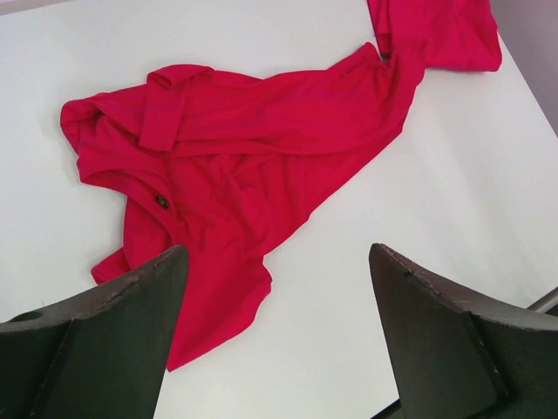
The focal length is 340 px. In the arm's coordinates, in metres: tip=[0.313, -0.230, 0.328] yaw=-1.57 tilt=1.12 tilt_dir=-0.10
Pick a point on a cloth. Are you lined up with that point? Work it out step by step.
Cloth: pixel (223, 159)
Going straight down, the gripper lands at: (231, 279)
Gap right in the picture ≈ -0.015 m
Gap up in the picture ≈ 0.159 m
Picture right, in the arm's axes = (cos(yaw), sin(yaw)) = (cos(-1.57), sin(-1.57)) = (0.001, -1.000)
Picture up, in the arm's axes = (-sin(yaw), cos(yaw)) = (1.000, 0.001)
Move = gap right * picture right + gap up * picture up = -0.015 * (0.001, -1.000) + 0.159 * (1.000, 0.001) = (0.159, 0.015) m
Target = tip + move = (0.313, -0.230) + (0.159, 0.015) = (0.472, -0.215) m
Distance to move = sqrt(0.159^2 + 0.015^2) = 0.160 m
Lined up (within 0.02 m)? 0.160 >= 0.02, so no
